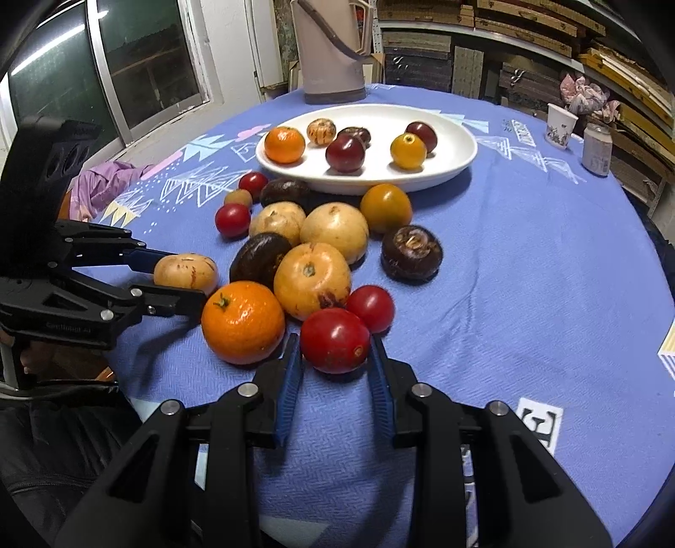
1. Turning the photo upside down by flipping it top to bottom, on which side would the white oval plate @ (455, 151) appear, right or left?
right
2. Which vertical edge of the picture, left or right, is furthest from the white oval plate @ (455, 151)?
left
